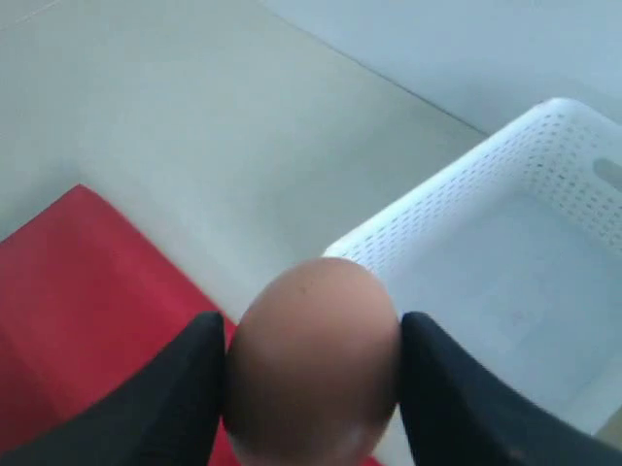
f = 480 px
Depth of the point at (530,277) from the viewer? Maybe 13.6 in.
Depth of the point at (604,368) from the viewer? Maybe 12.0 in.
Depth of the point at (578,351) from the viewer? Maybe 12.3 in.
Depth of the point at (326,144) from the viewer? Maybe 17.5 in.
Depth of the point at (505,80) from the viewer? Maybe 15.4 in.
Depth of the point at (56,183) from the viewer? Maybe 17.4 in.
